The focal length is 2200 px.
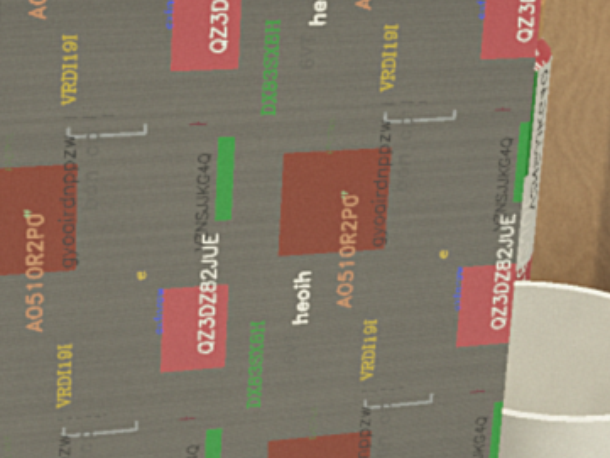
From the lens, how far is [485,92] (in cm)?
48.4

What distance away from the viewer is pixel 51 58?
0.452 meters

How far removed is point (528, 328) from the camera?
654mm

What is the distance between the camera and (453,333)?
0.504 meters

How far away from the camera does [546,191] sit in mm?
803

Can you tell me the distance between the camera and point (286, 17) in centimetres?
46.3

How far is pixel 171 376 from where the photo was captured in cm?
48.7

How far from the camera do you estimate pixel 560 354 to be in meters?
0.655

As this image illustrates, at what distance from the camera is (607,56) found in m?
0.759
